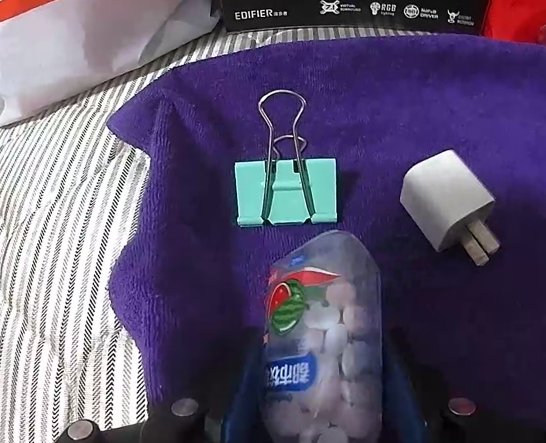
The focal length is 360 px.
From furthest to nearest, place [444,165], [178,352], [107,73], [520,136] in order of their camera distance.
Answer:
[107,73] → [520,136] → [444,165] → [178,352]

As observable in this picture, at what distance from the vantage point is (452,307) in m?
0.122

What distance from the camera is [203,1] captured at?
0.231m

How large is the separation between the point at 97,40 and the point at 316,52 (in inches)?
5.69

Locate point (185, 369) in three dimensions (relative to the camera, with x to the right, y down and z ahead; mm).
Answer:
(-27, 43, 98)

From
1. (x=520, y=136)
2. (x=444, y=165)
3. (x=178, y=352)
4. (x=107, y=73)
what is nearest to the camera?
(x=178, y=352)

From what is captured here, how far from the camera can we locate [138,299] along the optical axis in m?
0.107

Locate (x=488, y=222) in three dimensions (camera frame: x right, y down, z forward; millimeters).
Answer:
(95, -1, 139)

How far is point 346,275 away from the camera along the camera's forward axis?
10.3 centimetres

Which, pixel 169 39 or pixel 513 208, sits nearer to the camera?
pixel 513 208

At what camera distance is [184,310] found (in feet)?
0.363

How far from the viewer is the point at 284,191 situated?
0.144 m

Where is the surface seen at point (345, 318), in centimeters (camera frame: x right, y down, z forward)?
(2.0, 2.7, 9.6)

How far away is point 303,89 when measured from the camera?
0.177 metres

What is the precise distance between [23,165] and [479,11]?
363 mm

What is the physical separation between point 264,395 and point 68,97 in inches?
10.70

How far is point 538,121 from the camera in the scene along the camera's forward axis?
17.2 centimetres

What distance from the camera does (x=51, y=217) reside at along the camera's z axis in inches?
7.12

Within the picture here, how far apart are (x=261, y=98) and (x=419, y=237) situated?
103 millimetres

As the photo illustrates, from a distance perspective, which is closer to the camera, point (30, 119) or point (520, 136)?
point (520, 136)

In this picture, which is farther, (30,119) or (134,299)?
(30,119)

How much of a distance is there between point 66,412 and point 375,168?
0.181m

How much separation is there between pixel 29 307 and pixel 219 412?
140 mm
